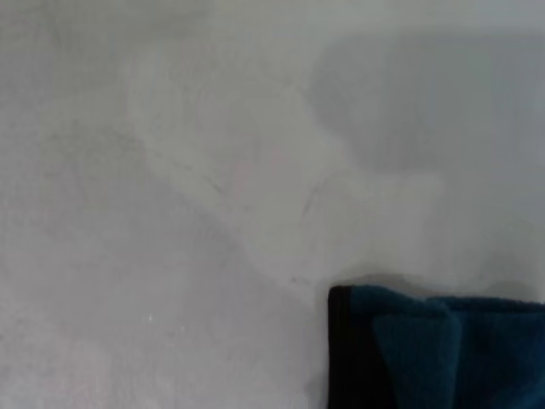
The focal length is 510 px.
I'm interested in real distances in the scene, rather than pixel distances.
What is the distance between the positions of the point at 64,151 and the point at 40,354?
0.234 ft

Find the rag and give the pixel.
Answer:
[443, 359]

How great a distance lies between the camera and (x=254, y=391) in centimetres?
19.5

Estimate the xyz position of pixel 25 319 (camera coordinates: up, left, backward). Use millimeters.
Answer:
(-39, 88, -180)

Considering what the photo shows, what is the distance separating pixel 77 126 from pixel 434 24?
5.85 inches

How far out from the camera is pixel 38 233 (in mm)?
182

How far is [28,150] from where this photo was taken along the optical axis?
182 millimetres

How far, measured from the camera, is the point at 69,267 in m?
0.183

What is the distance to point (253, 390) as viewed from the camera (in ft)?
0.638

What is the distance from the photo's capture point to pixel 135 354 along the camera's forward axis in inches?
7.34

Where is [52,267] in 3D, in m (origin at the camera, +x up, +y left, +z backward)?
(-0.022, 0.079, -0.182)

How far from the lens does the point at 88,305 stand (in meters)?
0.184

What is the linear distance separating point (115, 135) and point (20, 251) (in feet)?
0.169

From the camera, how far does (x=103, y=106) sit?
0.187m

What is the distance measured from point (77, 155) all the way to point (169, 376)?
0.086 m
